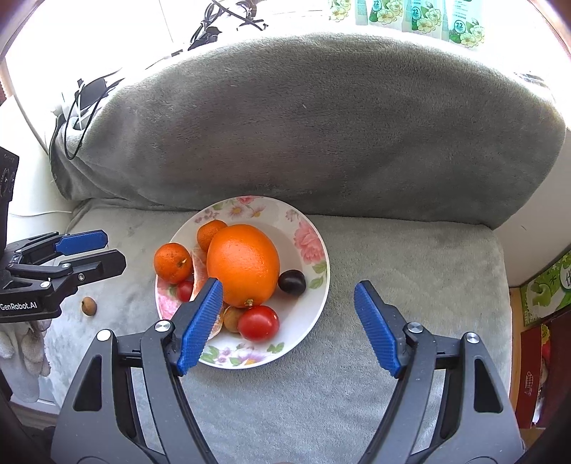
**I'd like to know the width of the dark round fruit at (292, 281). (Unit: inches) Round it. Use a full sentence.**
A gripper closing on the dark round fruit at (292, 281) needs an opening of about 1 inch.

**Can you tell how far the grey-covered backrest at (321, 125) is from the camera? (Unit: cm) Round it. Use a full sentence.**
The grey-covered backrest at (321, 125) is at a depth of 15 centimeters.

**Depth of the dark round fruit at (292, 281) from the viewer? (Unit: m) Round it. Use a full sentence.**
The estimated depth of the dark round fruit at (292, 281) from the camera is 0.18 meters.

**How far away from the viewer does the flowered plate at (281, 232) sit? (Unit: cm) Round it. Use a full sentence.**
The flowered plate at (281, 232) is at a depth of 23 centimeters.

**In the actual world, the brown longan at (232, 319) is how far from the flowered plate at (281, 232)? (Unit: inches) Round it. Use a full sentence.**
The straight-line distance between the brown longan at (232, 319) and the flowered plate at (281, 232) is 4 inches.

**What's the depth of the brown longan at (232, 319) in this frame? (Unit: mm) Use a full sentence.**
Relative to the camera, the brown longan at (232, 319) sits at a depth of 175 millimeters.

